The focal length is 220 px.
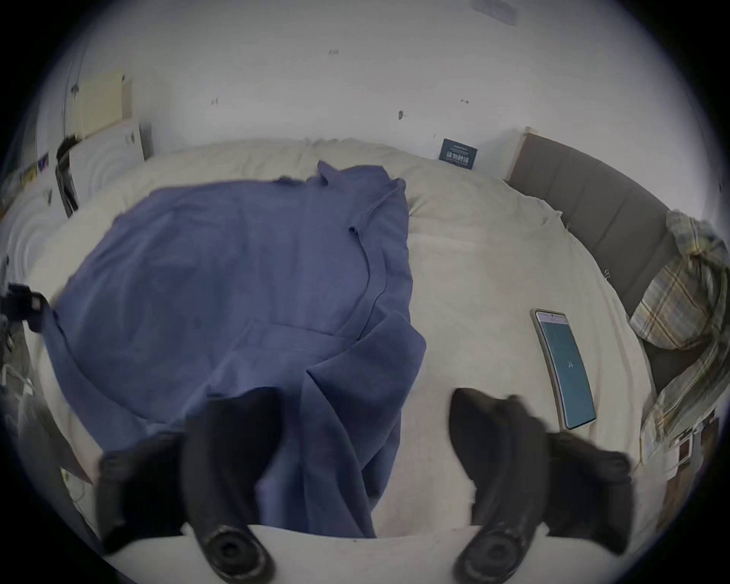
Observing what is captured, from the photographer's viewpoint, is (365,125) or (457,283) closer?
(457,283)

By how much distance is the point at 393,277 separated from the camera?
0.256 meters

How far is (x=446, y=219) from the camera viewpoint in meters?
0.332

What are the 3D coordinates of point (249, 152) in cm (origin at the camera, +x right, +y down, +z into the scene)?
(-38.2, -46.4, 55.3)

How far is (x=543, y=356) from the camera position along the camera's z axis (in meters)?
0.190

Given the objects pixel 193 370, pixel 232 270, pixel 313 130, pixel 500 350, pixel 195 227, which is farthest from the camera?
pixel 313 130

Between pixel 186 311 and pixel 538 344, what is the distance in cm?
41.4

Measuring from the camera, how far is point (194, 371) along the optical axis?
157 mm

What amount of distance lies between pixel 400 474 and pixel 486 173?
3.967 ft

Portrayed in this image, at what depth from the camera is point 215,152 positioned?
0.574 metres

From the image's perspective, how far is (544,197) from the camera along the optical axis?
1.788ft

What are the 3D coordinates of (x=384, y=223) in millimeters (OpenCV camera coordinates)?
(30, -101, 308)

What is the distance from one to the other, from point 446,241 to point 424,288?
0.106 metres

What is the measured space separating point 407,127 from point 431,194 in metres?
0.663

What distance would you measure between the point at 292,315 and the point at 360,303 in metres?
0.071

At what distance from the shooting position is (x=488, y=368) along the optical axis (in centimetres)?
17.6

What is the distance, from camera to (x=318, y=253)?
0.270 m

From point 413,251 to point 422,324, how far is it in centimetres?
10.5

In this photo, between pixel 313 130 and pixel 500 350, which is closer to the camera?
pixel 500 350

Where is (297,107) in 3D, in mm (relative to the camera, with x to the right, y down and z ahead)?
(-314, -858, 728)

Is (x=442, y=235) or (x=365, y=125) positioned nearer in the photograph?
(x=442, y=235)

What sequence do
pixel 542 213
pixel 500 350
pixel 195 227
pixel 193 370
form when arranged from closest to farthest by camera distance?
1. pixel 193 370
2. pixel 500 350
3. pixel 195 227
4. pixel 542 213

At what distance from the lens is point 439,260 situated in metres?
0.263
